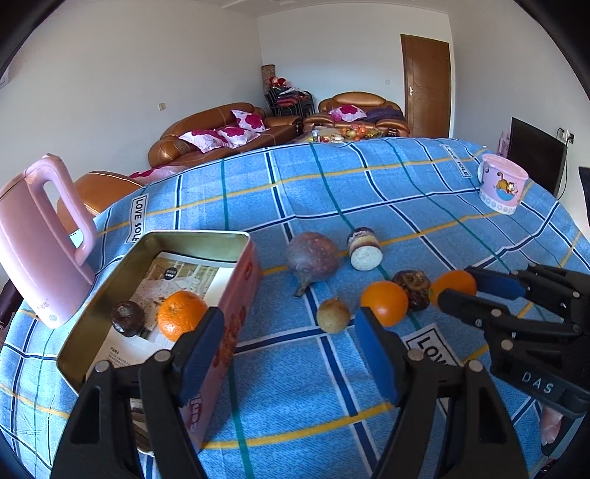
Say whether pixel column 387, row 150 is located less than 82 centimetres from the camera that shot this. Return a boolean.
true

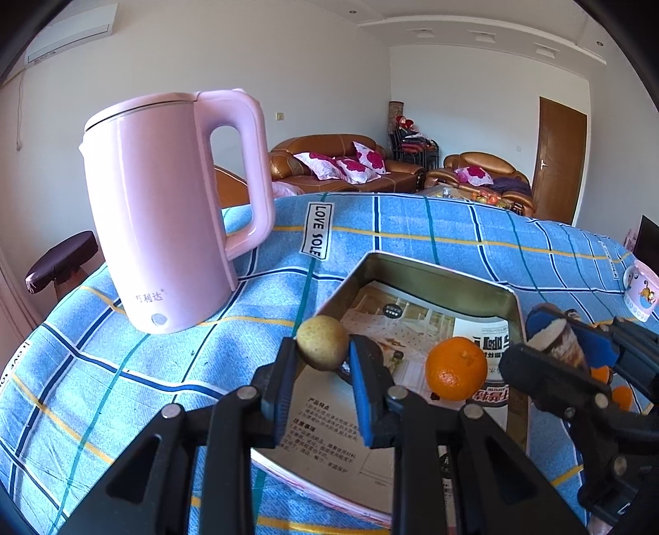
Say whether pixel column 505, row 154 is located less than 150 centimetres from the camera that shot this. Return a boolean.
false

